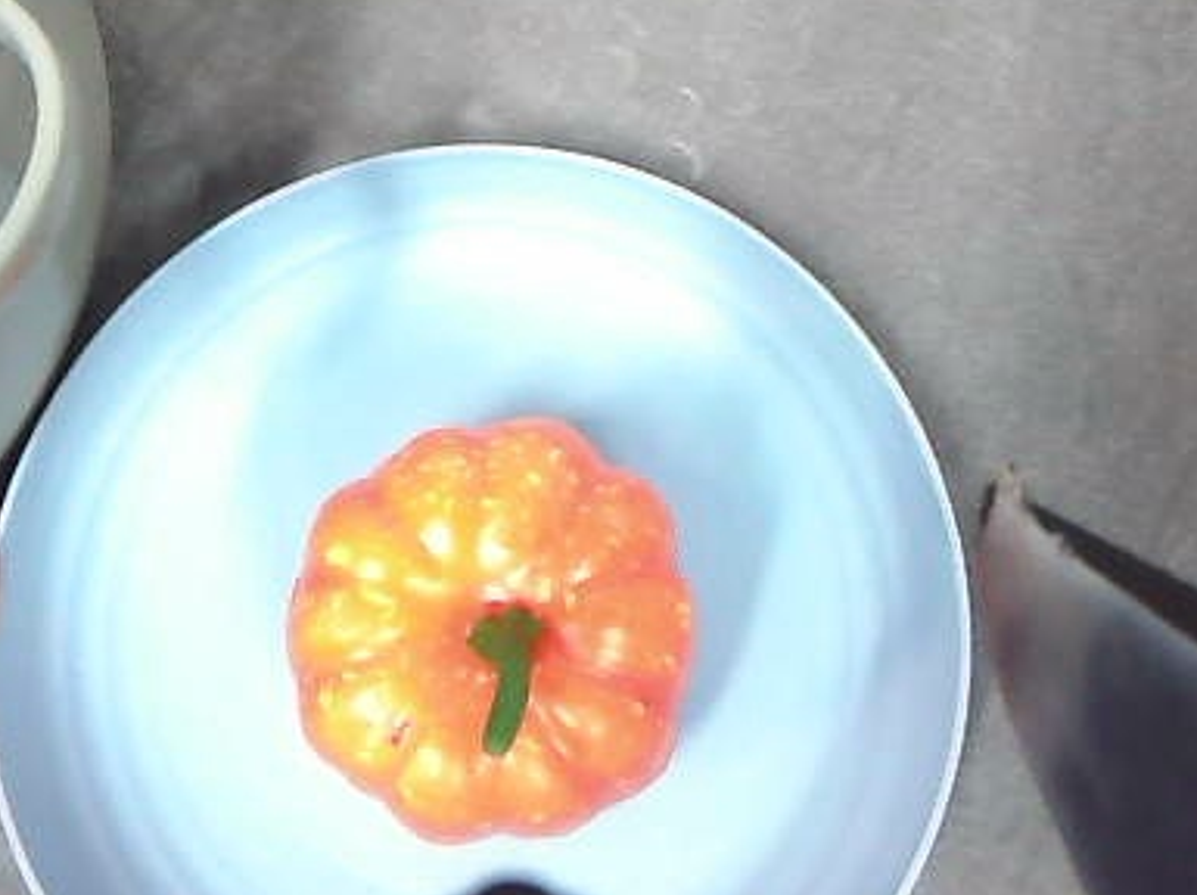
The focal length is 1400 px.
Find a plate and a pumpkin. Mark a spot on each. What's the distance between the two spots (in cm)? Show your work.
Plate: pixel (778, 411), depth ≈ 31.3 cm
Pumpkin: pixel (495, 623), depth ≈ 25.0 cm
Gap in the image plane ≈ 7.0 cm
Depth gap = 31.3 − 25.0 = 6.3 cm
Distance = √(gap in the image plane² + depth gap²) = √(7.0² + 6.3²) = 9.4 cm
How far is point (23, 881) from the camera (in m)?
0.30
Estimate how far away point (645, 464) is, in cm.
31.4
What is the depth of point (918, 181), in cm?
33.5
